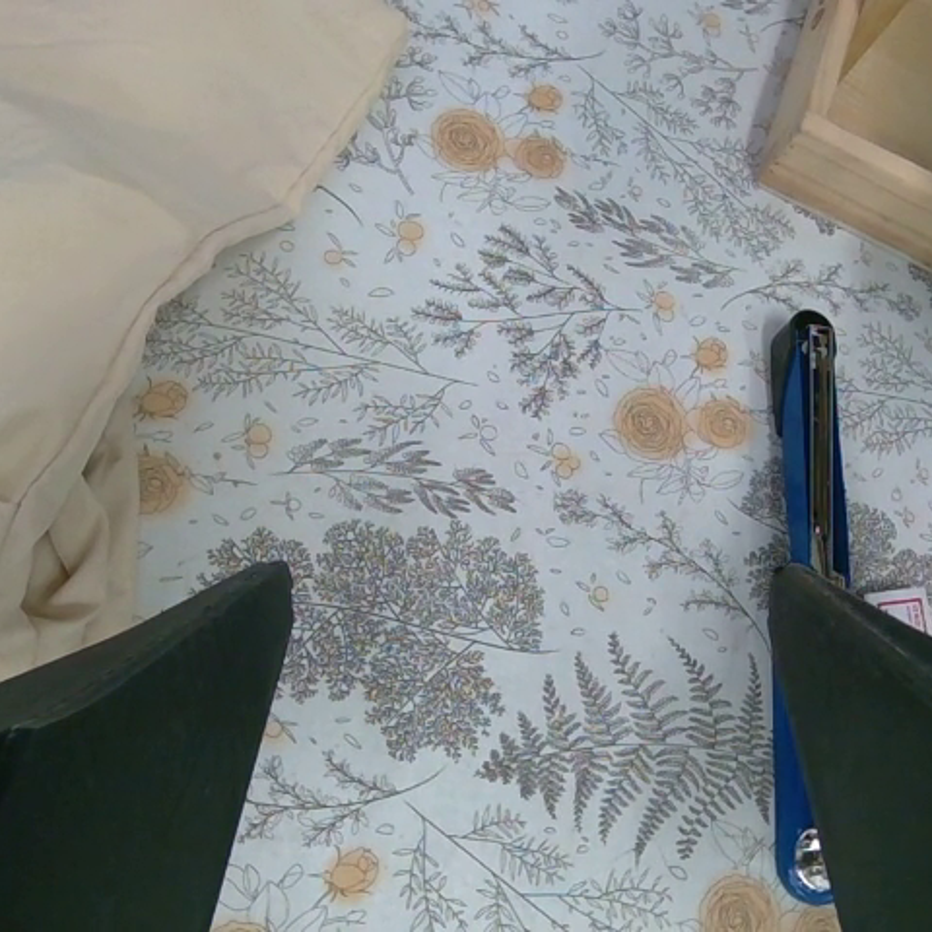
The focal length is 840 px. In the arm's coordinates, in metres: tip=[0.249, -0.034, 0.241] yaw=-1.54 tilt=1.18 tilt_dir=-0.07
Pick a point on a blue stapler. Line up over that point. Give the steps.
Blue stapler: at (810, 505)
Spot straight below the gripper: (413, 667)
Gap right in the image ~ 0.189 m
Gap up in the image ~ 0.080 m
Image right, in the arm's axes = (cos(yaw), sin(yaw)) = (cos(-1.54), sin(-1.54)) = (0.031, -1.000)
Image up, in the arm's axes = (-sin(yaw), cos(yaw)) = (1.000, 0.031)
Move = gap right * image right + gap up * image up = 0.189 * (0.031, -1.000) + 0.080 * (1.000, 0.031) = (0.086, -0.187) m
Target = tip + move = (0.249, -0.034) + (0.086, -0.187) = (0.335, -0.221) m
Length of the move = sqrt(0.086**2 + (-0.187)**2) = 0.206 m
Lined up before moving (within 0.02 m)? 0.206 >= 0.02, so no
